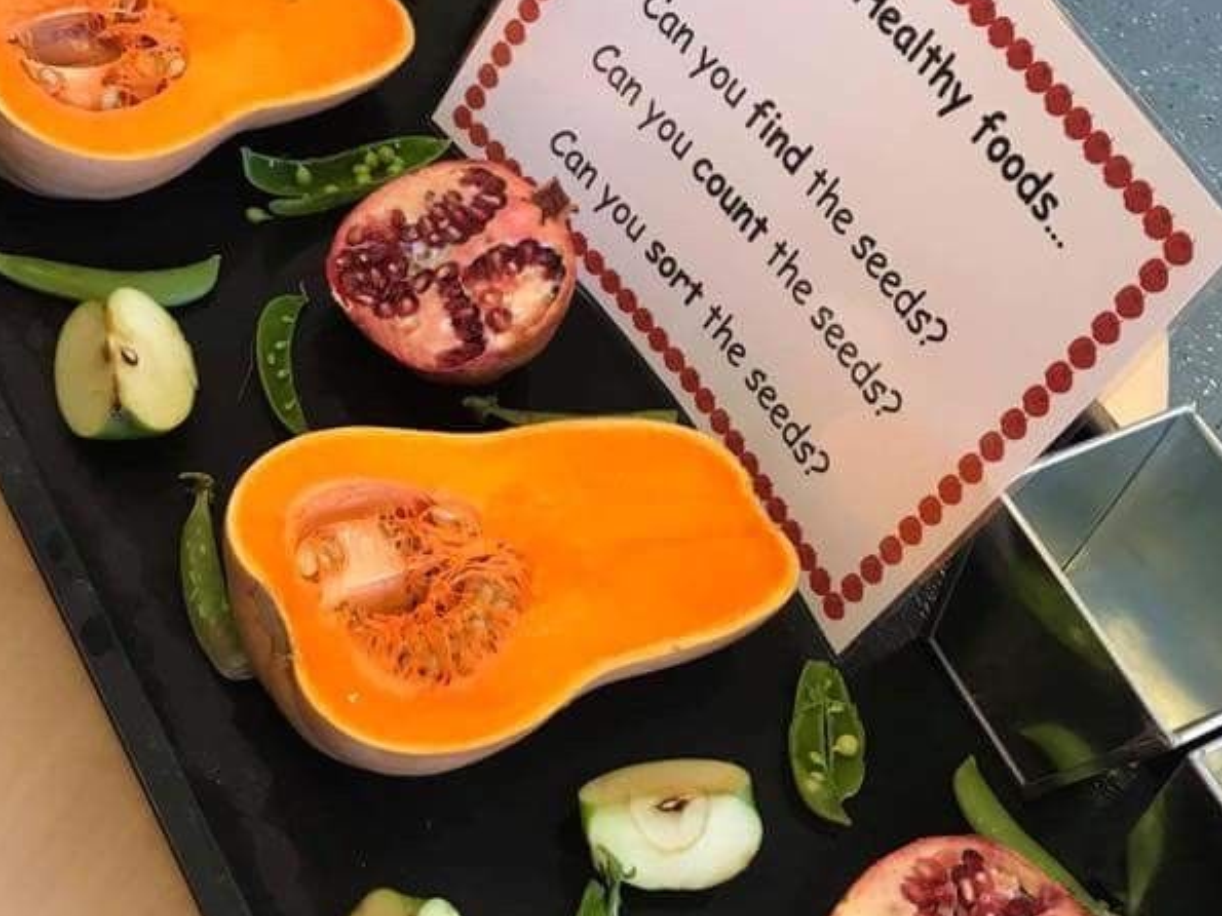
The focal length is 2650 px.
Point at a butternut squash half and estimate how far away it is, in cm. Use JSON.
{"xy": [485, 578], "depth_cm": 80.6}
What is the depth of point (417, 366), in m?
0.871
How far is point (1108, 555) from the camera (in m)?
0.862
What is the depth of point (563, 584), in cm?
81.7
